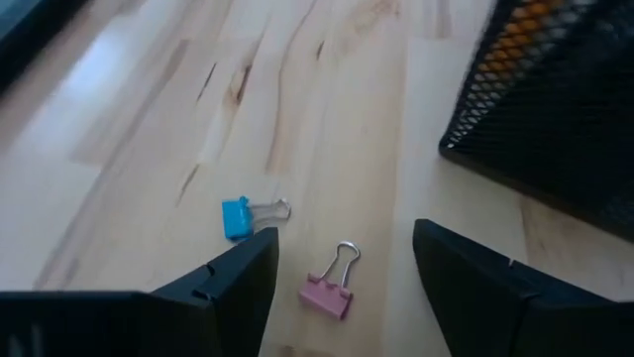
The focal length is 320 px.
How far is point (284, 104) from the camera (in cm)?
13.8
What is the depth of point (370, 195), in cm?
11.3
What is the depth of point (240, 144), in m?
0.13
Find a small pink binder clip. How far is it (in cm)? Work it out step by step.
Position in the image: (327, 296)
Endpoints: (320, 309), (352, 243)
Size in the image = √((352 − 320)² + (309 − 243)²) = 73 px
Real size ≈ 2.3 cm
Depth = focal length × real size ÷ size in the image = 320 × 2.3 ÷ 73 = 10.1 cm
